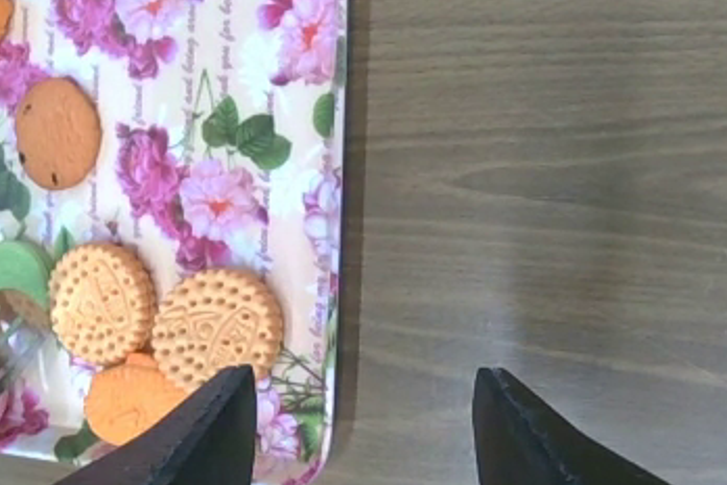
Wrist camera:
(1) If the next step is grabbing the green cookie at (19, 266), which way, right or left in the camera image, should the gripper head?
Solution: Left
(2) If the camera pans right, will the green cookie drift toward the middle of the frame?
Solution: No
